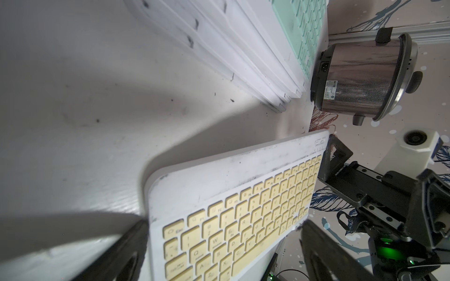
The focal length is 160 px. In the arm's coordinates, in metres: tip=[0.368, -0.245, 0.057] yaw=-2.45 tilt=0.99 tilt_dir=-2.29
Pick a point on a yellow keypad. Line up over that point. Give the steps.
Yellow keypad: at (214, 240)
Where the gripper would land: (195, 209)
Gap right in the image ≈ 0.013 m
Gap up in the image ≈ -0.035 m
Image right, in the arm's axes = (cos(yaw), sin(yaw)) = (cos(-2.45), sin(-2.45)) = (-0.770, -0.638)
Image up, in the arm's axes = (-sin(yaw), cos(yaw)) = (0.638, -0.770)
Move = gap right × image right + gap up × image up = 0.013 × (-0.770, -0.638) + (-0.035) × (0.638, -0.770) = (-0.032, 0.019) m
Target = tip + move = (0.368, -0.245) + (-0.032, 0.019) = (0.336, -0.226) m
Length of the move = √((-0.032)² + 0.019²) = 0.037 m
Lined up already (within 0.02 m)? 0.037 ≥ 0.02, so no
